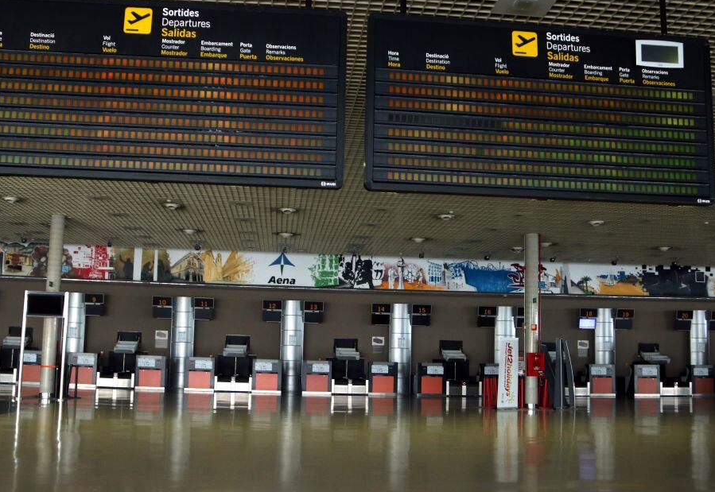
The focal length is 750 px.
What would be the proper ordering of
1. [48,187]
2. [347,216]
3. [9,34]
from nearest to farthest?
[9,34] → [48,187] → [347,216]

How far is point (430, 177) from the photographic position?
4.88m

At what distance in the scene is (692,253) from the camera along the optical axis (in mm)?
20059

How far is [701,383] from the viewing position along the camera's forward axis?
2301 cm

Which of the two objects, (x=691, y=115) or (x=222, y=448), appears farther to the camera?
(x=222, y=448)

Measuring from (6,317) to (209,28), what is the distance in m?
19.3

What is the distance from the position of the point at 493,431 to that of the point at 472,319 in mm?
11084

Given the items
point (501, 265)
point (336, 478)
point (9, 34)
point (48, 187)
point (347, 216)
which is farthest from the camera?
point (501, 265)

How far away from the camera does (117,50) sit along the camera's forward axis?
4.68 metres

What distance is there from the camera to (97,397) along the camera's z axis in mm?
16458

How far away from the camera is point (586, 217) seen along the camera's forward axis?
14.7 meters

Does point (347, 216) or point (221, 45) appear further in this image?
point (347, 216)

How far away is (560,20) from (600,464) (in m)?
4.95

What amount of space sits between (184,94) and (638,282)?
2041cm

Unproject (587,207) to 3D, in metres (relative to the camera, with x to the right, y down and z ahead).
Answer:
(4.12, -0.70, 13.50)

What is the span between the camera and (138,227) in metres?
17.3

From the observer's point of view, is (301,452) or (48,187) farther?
(48,187)

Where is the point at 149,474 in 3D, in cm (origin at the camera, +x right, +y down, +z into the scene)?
(-193, 212, 688)

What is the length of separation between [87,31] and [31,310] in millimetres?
10959

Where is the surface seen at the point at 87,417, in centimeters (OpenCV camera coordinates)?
(-437, 278, 1198)

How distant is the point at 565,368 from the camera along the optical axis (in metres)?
17.4

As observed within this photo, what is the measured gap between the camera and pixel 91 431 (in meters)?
10.0

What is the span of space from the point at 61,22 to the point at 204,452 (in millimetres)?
5287
